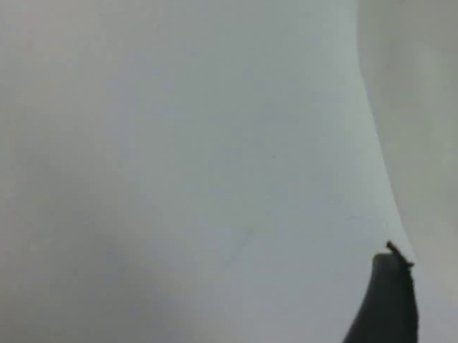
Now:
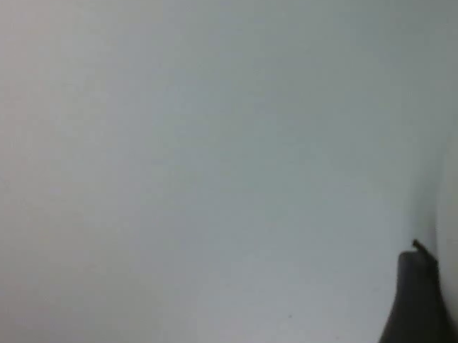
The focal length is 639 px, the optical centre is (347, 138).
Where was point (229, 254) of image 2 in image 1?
[231, 112]
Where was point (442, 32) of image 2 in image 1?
out of view
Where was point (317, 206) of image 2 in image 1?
[282, 78]
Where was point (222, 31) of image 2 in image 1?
out of view
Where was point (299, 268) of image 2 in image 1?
[272, 119]
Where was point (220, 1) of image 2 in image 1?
out of view
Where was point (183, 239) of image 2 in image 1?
[203, 104]
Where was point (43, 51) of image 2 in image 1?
out of view
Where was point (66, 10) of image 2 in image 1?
out of view
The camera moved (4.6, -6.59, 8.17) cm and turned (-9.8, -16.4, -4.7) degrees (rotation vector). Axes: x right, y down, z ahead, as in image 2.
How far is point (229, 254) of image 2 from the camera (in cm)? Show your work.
Match in image 1: (231, 112)
Lens distortion: small
Corrected for the turn = (231, 112) rotated by (9.8, 16.4, 4.7) degrees = (422, -1)
Disparity in y = -1 - 254 = -255 px
Pixels from centre = -1 - 138 = -139 px
Depth = (focal length * move down - pixels from centre * move ahead) / disparity = (639 * (-6.59) - (-139) * 8.17) / (-255) = (-4211.01 - (-1135.63)) / (-255) = -3075.38 / (-255) = 12.1 cm
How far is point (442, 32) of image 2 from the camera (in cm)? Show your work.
Match in image 1: out of view, so can't triangulate
Depth by eye: about 10.4 cm
